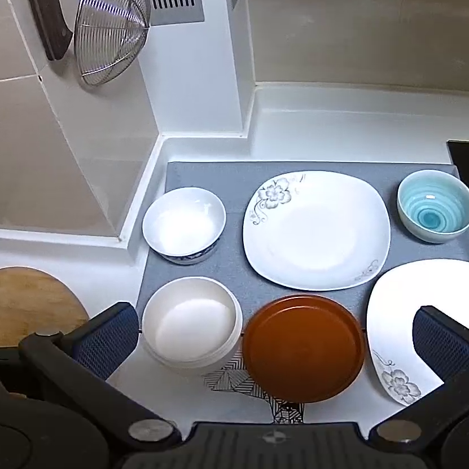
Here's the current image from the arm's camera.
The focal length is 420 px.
width across the orange plate located at (303, 343) (cm) = 15.0
width across the white floral plate located at (316, 231) (cm) = 20.6
range to the white floral plate located at (316, 231) (cm) = 61.3
the orange plate located at (303, 343) to the turquoise bowl located at (435, 206) straight line (cm) = 30.3
